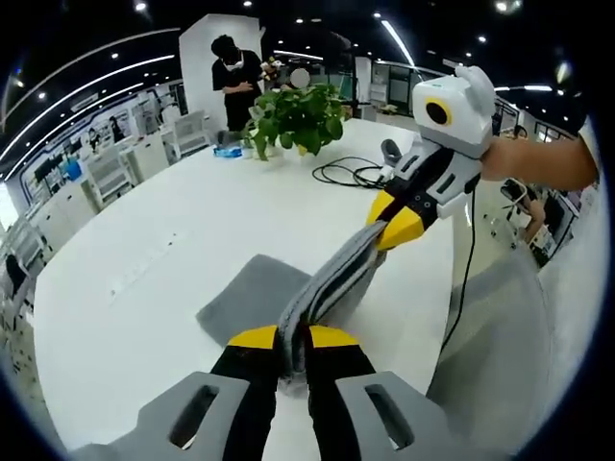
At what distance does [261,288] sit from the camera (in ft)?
1.101

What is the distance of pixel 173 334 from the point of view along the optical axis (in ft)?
0.859

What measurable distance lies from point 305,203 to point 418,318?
38.5 centimetres

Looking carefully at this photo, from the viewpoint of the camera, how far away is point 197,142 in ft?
7.082

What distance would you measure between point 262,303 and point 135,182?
2578mm

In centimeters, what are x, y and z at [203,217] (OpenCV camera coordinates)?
(-26.8, -4.7, 50.0)

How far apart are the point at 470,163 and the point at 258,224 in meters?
0.429

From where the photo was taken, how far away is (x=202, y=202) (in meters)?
0.559

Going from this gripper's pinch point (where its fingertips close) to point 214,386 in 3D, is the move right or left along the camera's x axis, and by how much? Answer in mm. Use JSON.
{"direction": "left", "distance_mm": 26}

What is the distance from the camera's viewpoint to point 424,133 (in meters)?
0.170

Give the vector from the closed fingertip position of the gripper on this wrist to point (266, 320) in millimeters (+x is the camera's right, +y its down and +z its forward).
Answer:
(-53, 79, 164)

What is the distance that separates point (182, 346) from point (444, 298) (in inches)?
18.41

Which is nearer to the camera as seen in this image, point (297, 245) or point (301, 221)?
point (297, 245)

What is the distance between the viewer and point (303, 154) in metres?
0.670

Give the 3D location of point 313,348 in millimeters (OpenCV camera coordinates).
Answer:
(4, 49, 79)

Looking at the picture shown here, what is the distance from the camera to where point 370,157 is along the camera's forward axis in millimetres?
794

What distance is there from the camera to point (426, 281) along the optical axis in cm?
33.6

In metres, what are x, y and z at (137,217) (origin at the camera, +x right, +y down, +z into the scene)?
(-0.561, -0.059, 0.522)

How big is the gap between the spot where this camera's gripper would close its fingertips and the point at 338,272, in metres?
0.043

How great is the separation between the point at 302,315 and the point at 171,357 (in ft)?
0.921

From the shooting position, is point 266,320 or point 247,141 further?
point 247,141

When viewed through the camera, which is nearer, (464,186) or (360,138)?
(464,186)

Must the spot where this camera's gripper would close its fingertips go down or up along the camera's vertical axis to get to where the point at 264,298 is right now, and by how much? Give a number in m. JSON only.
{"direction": "down", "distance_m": 0.054}

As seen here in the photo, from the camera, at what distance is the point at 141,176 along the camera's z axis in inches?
72.46

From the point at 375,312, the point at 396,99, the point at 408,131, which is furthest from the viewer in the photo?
the point at 396,99

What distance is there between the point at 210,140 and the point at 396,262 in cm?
267.7

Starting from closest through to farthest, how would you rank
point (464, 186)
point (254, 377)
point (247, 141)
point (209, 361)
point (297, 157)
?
point (254, 377), point (464, 186), point (209, 361), point (247, 141), point (297, 157)
